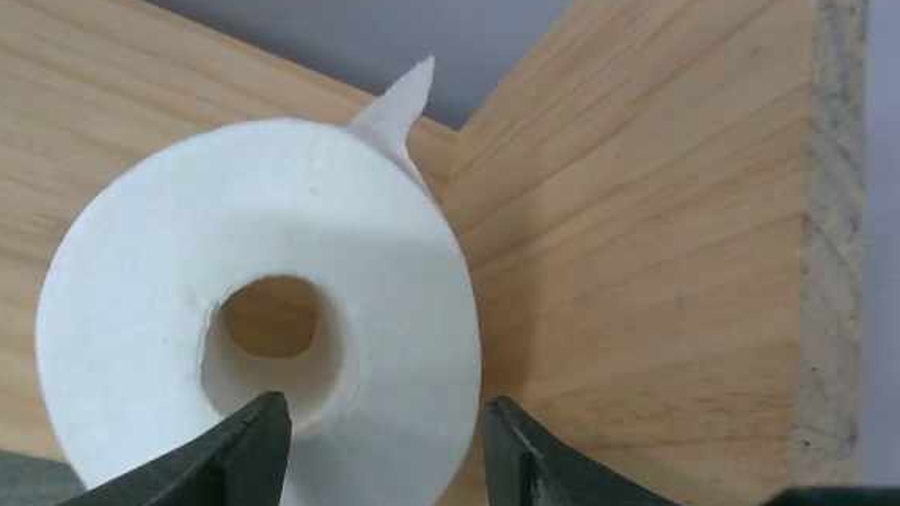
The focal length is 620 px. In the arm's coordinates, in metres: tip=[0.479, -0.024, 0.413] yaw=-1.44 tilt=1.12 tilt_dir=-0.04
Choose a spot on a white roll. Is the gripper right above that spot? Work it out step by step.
White roll: pixel (132, 319)
Going straight down, the gripper lands at: (395, 400)
Offset right in the image: about -0.060 m
Offset up in the image: about 0.016 m
Image right, in the arm's axes = (cos(yaw), sin(yaw)) = (cos(-1.44), sin(-1.44)) = (0.130, -0.991)
Image up, in the arm's axes = (-sin(yaw), cos(yaw)) = (0.991, 0.130)
Move = offset right * image right + offset up * image up = -0.060 * (0.130, -0.991) + 0.016 * (0.991, 0.130) = (0.008, 0.062) m
New position = tip + move = (0.479, -0.024) + (0.008, 0.062) = (0.487, 0.038) m
Length of the move = sqrt(0.008^2 + 0.062^2) = 0.063 m
Lined up (within 0.02 m)? 0.063 >= 0.02, so no
